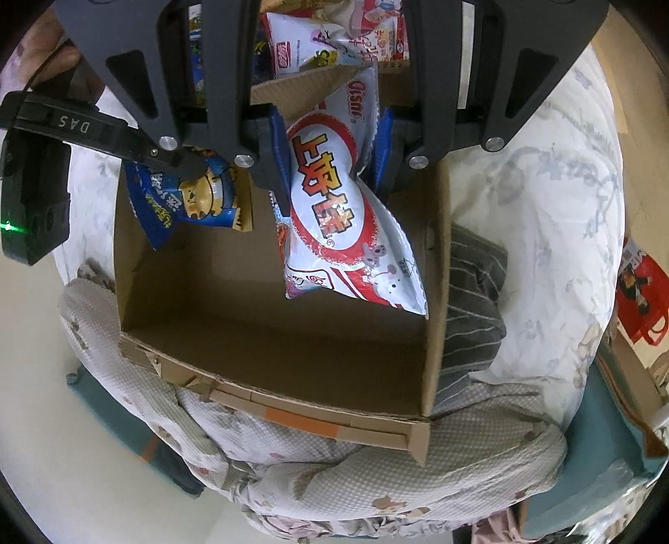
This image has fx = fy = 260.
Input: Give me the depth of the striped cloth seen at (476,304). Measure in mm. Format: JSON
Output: {"result_mm": 186}
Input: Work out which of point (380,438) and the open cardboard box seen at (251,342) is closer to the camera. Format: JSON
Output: {"result": "open cardboard box seen at (251,342)"}
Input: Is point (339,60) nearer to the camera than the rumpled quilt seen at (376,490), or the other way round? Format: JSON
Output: {"result": "point (339,60)"}
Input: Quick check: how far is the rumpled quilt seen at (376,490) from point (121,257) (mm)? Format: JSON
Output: {"result_mm": 390}
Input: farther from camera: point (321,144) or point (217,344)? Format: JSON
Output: {"result": "point (217,344)"}
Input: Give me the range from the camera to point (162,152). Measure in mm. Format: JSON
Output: {"result_mm": 120}
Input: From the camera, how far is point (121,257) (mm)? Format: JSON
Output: {"result_mm": 192}
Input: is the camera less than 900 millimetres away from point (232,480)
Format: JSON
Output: {"result": true}
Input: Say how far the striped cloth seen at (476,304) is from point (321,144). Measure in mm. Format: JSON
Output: {"result_mm": 172}
